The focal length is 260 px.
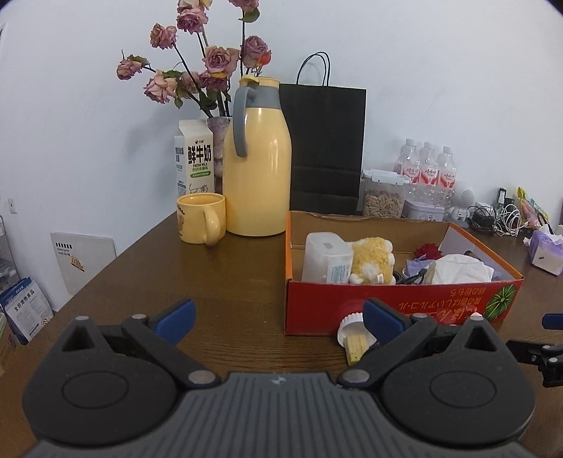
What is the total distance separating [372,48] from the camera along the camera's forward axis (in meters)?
0.570

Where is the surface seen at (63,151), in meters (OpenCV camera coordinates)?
(-0.854, -0.331, 0.733)

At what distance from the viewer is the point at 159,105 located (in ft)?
2.203

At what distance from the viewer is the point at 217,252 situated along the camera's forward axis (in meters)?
0.451

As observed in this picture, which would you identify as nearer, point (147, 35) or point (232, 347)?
point (232, 347)

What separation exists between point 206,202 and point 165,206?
339 millimetres

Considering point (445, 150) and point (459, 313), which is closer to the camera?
point (459, 313)

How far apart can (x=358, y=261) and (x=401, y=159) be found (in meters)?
0.501

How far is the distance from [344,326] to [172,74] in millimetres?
621

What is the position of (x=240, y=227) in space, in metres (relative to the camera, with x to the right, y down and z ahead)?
(-0.078, -0.016, 0.514)

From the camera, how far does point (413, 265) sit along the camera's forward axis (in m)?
0.375

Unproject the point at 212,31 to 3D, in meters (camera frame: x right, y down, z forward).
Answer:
(-0.197, -0.594, 0.579)

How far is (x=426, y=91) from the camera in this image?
598mm

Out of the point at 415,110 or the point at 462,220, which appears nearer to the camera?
the point at 415,110

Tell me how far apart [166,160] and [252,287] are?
57.5 cm

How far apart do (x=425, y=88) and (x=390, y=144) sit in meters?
0.217

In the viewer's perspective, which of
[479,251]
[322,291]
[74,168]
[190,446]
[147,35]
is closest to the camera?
[190,446]

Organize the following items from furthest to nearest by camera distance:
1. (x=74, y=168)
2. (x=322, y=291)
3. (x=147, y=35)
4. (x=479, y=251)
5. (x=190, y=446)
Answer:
(x=74, y=168) > (x=147, y=35) > (x=479, y=251) > (x=322, y=291) > (x=190, y=446)

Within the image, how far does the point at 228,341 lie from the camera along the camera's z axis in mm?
258

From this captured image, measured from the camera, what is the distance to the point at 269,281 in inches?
14.66

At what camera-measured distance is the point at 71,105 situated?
667mm

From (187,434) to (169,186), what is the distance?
81.9 centimetres

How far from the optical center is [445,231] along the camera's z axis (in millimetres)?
451
